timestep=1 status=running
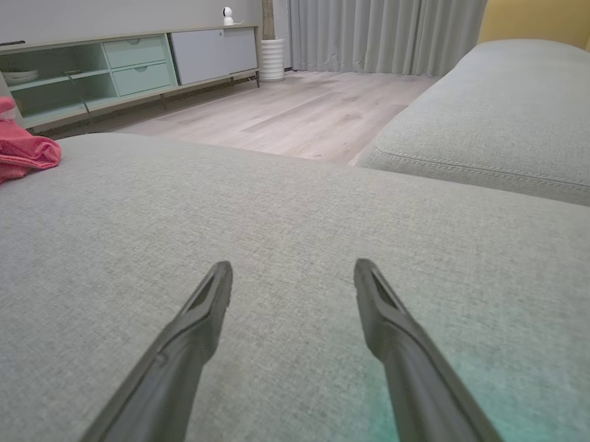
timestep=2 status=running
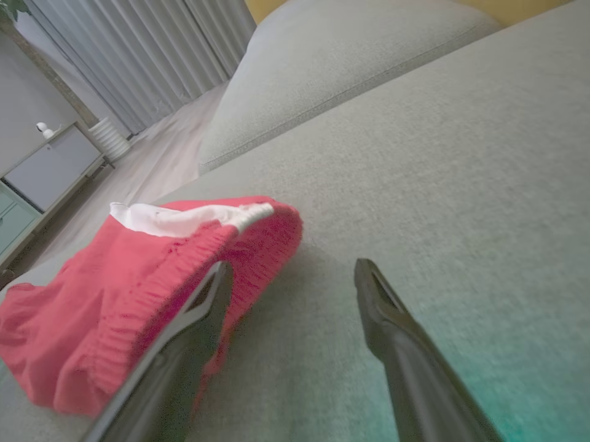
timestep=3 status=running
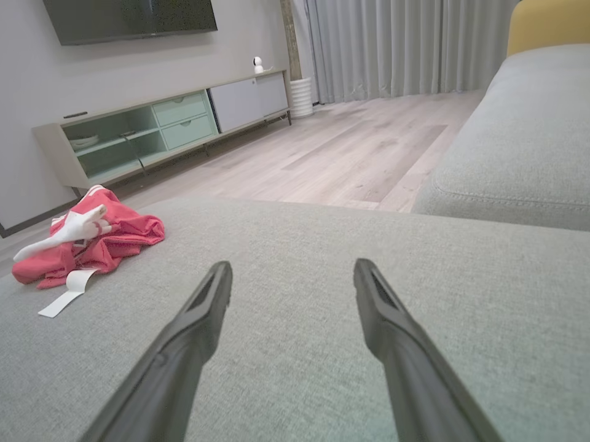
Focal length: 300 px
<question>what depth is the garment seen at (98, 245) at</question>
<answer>11.8 inches</answer>
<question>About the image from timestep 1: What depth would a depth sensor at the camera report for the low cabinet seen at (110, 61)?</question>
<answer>69.1 inches</answer>
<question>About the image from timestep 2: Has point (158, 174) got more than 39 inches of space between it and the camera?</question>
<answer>yes</answer>
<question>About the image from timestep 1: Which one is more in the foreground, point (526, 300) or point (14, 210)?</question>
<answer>point (526, 300)</answer>
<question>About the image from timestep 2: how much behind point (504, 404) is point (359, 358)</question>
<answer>1.1 inches</answer>
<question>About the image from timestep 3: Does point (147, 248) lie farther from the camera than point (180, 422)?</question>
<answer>yes</answer>
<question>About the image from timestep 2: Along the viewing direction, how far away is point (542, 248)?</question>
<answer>4.5 inches</answer>
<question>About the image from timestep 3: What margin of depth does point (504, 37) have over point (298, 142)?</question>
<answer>15.3 inches</answer>
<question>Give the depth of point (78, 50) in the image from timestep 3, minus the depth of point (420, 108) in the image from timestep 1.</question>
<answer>51.1 inches</answer>
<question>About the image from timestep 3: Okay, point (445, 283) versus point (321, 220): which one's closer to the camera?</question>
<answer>point (445, 283)</answer>
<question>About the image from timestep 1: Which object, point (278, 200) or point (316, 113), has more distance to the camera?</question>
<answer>point (316, 113)</answer>
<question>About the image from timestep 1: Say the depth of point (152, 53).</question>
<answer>76.8 inches</answer>
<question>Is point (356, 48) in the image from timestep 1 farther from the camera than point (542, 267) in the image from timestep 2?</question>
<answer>yes</answer>
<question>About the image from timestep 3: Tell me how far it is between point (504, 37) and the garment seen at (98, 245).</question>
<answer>139.7 inches</answer>
